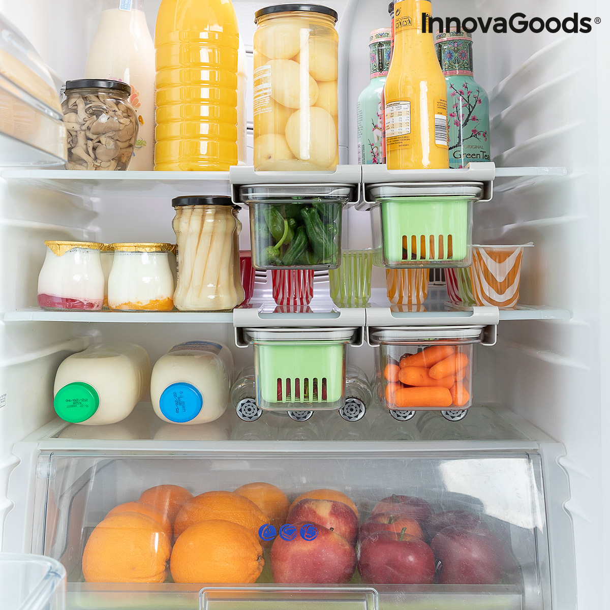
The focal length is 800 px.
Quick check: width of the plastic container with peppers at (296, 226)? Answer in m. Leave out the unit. 0.096
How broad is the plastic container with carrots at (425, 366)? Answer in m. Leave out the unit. 0.104
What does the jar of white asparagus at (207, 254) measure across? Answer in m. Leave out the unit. 0.068
